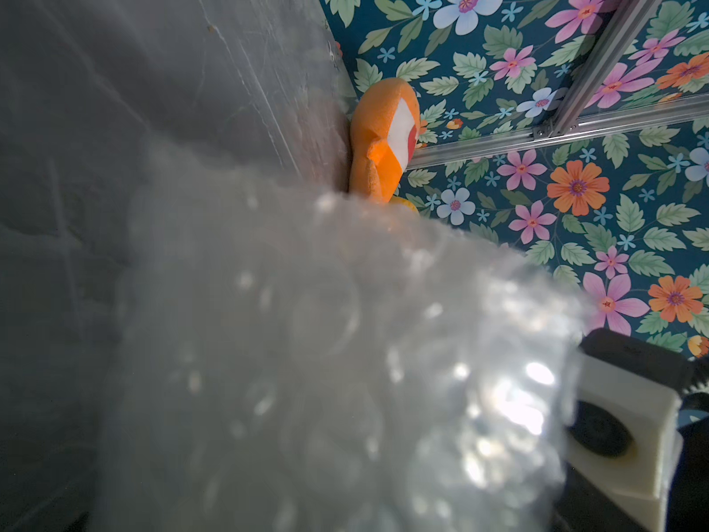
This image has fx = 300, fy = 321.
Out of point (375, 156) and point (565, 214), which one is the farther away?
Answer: point (565, 214)
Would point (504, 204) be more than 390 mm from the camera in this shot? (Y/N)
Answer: Y
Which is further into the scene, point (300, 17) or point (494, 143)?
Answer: point (494, 143)
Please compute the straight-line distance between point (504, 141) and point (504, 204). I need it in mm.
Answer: 134 mm
